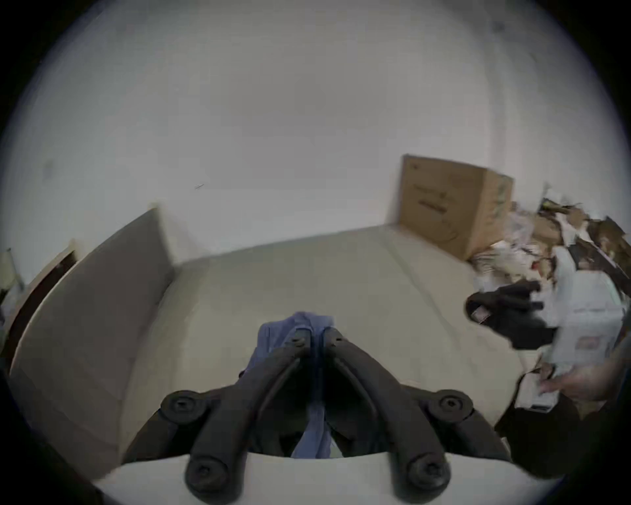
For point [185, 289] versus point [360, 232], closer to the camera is point [185, 289].
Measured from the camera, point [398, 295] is 64.1 cm away.
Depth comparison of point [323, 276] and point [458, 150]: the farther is point [458, 150].
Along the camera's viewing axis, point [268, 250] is 101.8 cm out.
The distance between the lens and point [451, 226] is 83.6 cm.
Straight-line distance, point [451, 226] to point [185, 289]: 137.7 cm.
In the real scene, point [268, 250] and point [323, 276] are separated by 40.3 cm, point to point.
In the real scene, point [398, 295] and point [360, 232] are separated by 60.0 cm, point to point.
